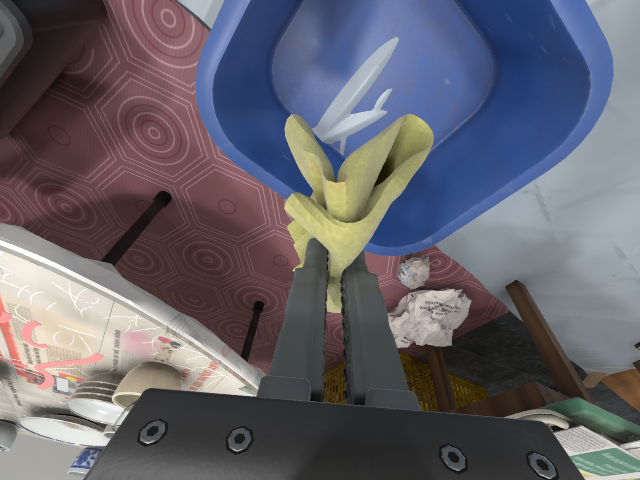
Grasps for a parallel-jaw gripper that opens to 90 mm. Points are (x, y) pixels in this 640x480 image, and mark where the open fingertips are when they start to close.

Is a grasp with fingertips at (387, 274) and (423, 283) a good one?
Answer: Yes

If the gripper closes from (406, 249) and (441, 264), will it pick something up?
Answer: No

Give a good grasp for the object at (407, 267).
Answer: [[394, 274], [433, 266]]

